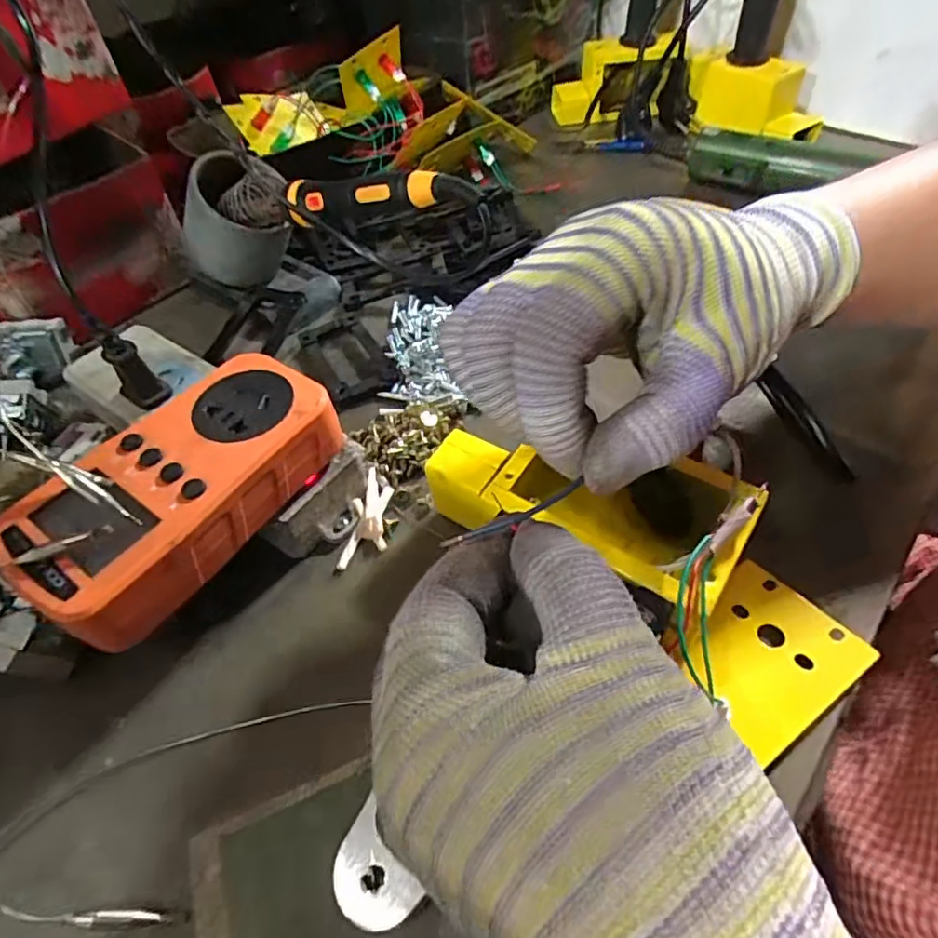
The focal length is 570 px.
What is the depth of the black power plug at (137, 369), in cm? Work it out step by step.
Edge pixels: (103, 339), (159, 406)
Physical span ~ 4.3 cm
Span in the image = sqrt((159 - 103)**2 + (406 - 339)**2) = 87 px
Distance from the camera = focal length * physical span / span in the image = 570 * 4.3 / 87 = 28.2 cm
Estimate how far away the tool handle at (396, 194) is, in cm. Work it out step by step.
Edge pixels: (288, 206), (482, 189)
Physical span ~ 10.1 cm
Span in the image = sqrt((482 - 288)**2 + (206 - 189)**2) = 195 px
Distance from the camera = focal length * physical span / span in the image = 570 * 10.1 / 195 = 29.5 cm
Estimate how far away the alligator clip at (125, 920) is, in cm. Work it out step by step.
Edge pixels: (64, 922), (188, 916)
Physical span ~ 3.9 cm
Span in the image = sqrt((188 - 64)**2 + (922 - 916)**2) = 124 px
Distance from the camera = focal length * physical span / span in the image = 570 * 3.9 / 124 = 17.9 cm
